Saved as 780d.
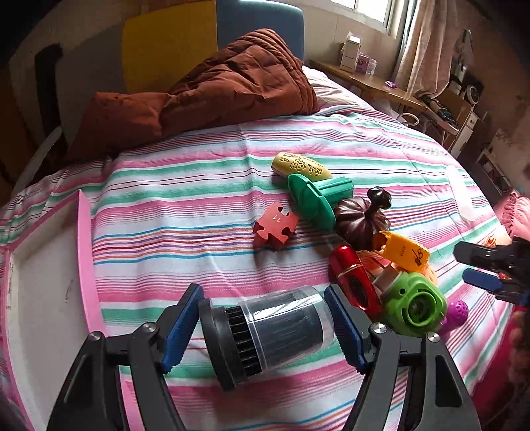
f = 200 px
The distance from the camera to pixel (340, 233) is 18 centimeters.
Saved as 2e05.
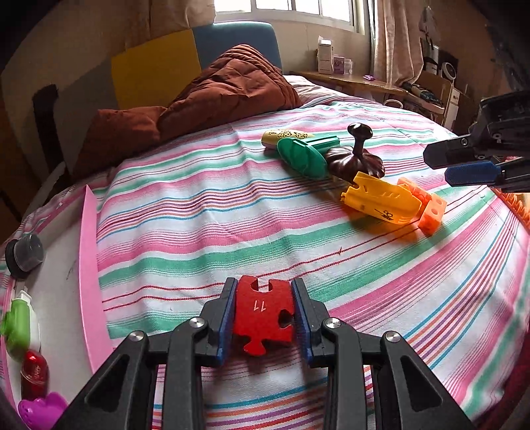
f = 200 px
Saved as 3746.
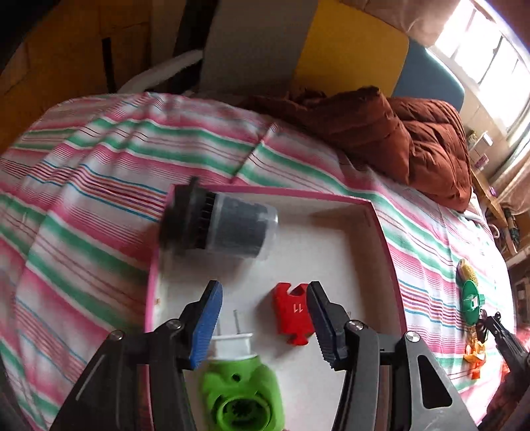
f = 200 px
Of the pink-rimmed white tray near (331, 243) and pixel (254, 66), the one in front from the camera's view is the pink-rimmed white tray near (331, 243).
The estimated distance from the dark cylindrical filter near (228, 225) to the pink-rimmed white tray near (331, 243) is 11 centimeters.
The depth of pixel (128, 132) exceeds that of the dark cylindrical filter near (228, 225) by 9 centimeters.
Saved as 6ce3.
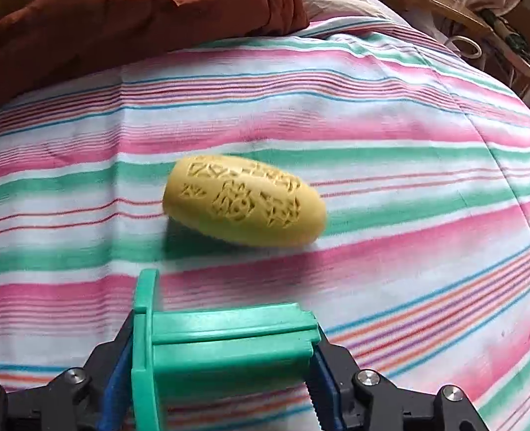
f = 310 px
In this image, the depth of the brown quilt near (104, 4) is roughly 16 centimeters.
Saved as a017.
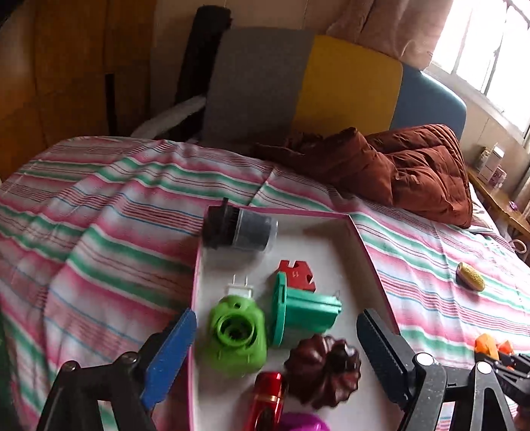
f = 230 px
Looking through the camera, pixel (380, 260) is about 29 centimeters away.
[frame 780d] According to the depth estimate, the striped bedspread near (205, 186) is 22 centimeters from the camera.
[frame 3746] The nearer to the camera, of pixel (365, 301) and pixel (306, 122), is pixel (365, 301).
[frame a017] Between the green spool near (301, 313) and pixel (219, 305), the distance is 7 centimeters.
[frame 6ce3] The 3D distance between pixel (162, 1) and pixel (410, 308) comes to 26 centimeters.
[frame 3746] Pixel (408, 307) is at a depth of 17 centimeters.
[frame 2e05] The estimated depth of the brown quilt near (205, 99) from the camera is 30 centimeters.
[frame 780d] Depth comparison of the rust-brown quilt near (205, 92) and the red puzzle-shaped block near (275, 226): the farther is the rust-brown quilt.
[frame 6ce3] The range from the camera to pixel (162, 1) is 18 centimeters.
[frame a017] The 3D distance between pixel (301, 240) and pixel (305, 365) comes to 17 centimeters.
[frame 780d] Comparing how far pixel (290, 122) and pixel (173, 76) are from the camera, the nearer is pixel (290, 122).
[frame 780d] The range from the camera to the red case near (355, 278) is 16 centimeters.
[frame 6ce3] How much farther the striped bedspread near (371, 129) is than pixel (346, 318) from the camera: 7 centimeters.
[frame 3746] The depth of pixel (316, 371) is 13 centimeters.
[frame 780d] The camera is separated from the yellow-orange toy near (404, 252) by 14 centimeters.
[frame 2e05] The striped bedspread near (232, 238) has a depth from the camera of 16 centimeters.
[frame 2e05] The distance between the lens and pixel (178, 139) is 31 centimeters.
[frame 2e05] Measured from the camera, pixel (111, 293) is 12 centimeters away.
